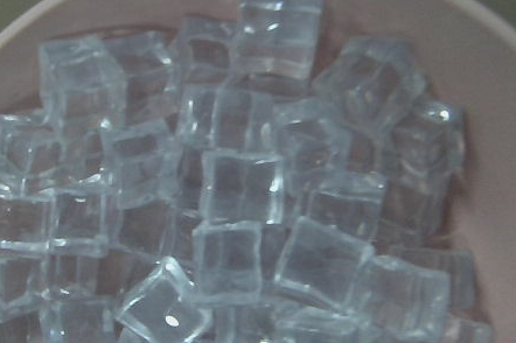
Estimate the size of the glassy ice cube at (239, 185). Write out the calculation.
Real span ~ 2.5 cm
Edge pixels: (204, 185), (283, 186)
Apparent span = sqrt((283 - 204)**2 + (186 - 185)**2) = 79 px
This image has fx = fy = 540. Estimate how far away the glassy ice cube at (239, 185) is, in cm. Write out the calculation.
Distance = focal length * real span / apparent span = 540 * 2.5 / 79 = 17.1 cm
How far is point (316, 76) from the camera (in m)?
0.17
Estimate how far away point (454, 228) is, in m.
0.18
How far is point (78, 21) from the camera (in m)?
0.16
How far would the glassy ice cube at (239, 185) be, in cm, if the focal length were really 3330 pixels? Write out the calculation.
Distance = focal length * real span / apparent span = 3330 * 2.5 / 79 = 105.4 cm
